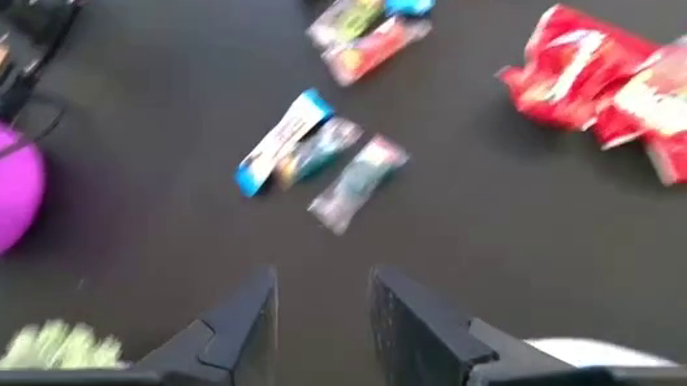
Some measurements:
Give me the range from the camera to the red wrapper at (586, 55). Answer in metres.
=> Around 0.258 metres
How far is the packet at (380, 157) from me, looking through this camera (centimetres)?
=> Around 31.5 centimetres
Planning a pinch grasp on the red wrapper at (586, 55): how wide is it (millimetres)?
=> Around 66 millimetres
